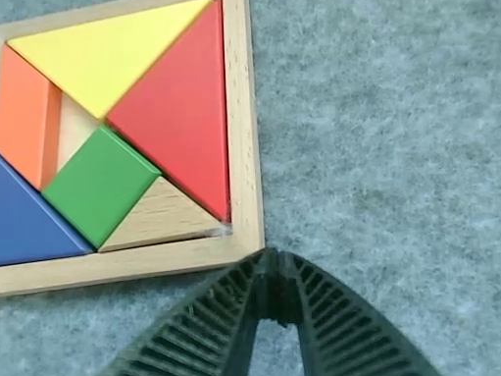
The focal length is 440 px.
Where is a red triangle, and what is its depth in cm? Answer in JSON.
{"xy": [171, 115], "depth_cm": 16.4}
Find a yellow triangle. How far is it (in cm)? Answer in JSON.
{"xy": [94, 59], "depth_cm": 17.8}
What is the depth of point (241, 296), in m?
0.107
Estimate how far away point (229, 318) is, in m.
0.098
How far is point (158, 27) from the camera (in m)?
0.178
